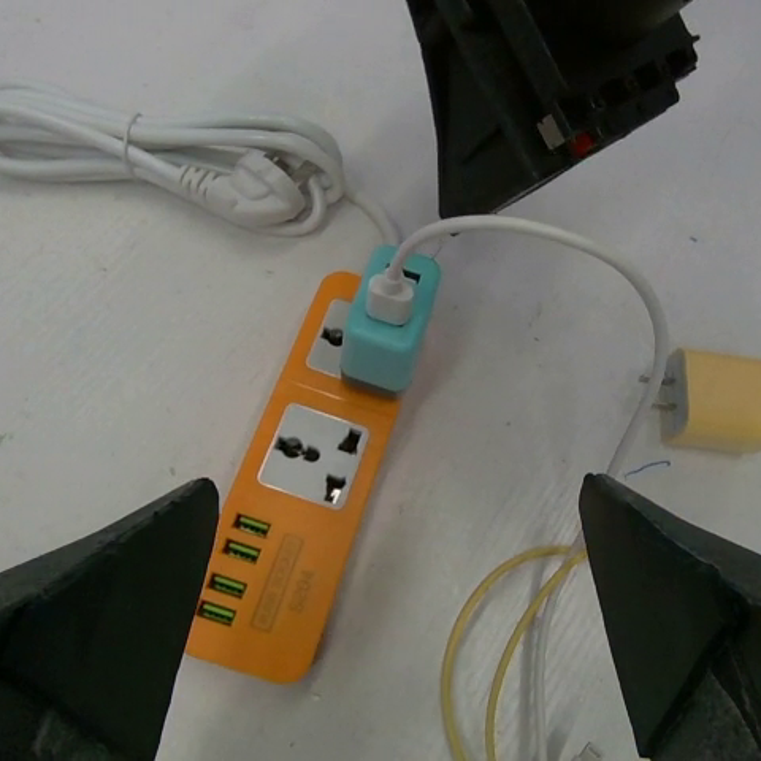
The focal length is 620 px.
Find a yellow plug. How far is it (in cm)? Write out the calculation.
Position in the image: (718, 397)
Opposite edges: (715, 449), (726, 355)
Apparent size = √((726 - 715)² + (449 - 355)²) = 95 px
Physical size ≈ 4.3 cm
Distance = focal length · physical size / apparent size = 620 · 4.3 / 95 = 28.1 cm
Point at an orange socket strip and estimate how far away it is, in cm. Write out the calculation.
Position in the image: (289, 519)
Opposite edges: (246, 455), (369, 497)
Apparent size = √((369 - 246)² + (497 - 455)²) = 130 px
Physical size ≈ 4.8 cm
Distance = focal length · physical size / apparent size = 620 · 4.8 / 130 = 22.9 cm
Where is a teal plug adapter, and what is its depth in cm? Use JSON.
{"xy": [381, 352], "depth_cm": 21.6}
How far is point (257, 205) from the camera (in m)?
0.28
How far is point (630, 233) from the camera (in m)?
0.33
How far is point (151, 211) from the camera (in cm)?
29.7
